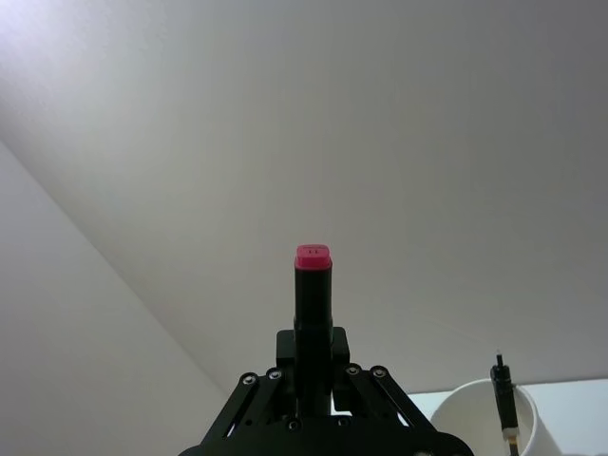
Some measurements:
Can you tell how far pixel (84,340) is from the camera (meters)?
0.701

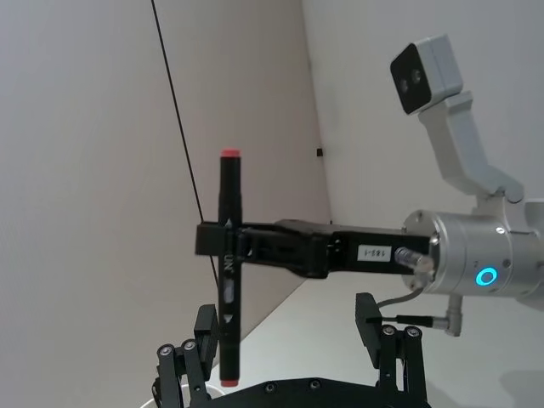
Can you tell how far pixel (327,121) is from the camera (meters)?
0.757

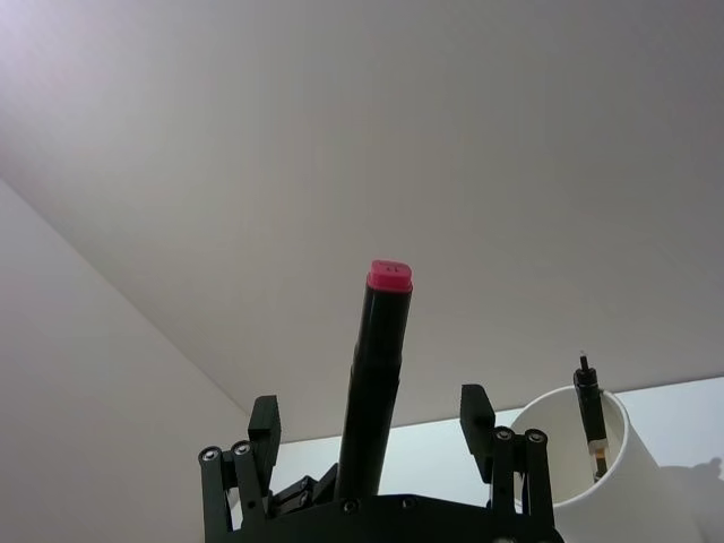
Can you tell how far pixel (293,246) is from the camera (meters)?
0.518

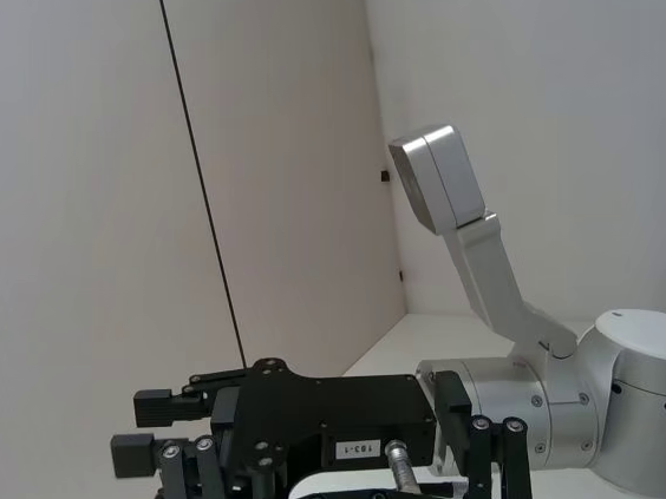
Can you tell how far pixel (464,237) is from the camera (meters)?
0.212

